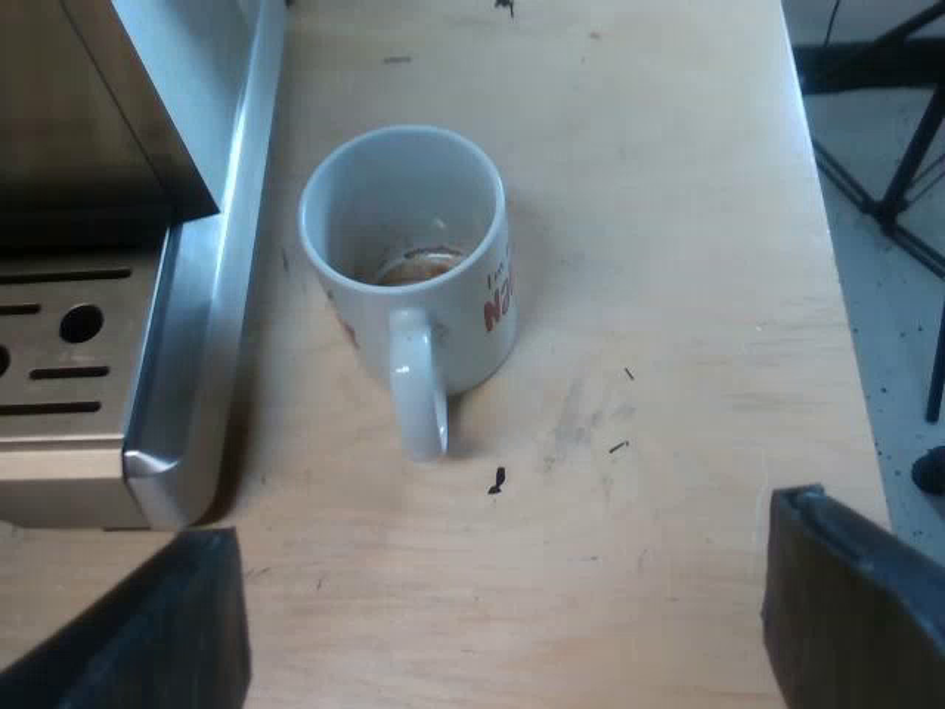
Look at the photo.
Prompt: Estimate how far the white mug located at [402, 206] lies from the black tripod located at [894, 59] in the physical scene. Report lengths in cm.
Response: It comes to 128.1 centimetres.

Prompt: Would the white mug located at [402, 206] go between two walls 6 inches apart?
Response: yes

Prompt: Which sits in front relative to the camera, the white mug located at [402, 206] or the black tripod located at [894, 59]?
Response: The white mug, I think.

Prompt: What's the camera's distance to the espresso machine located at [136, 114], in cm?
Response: Roughly 36.6 centimetres from the viewpoint.

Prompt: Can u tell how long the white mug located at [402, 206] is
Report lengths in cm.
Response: 12.0 centimetres or so.

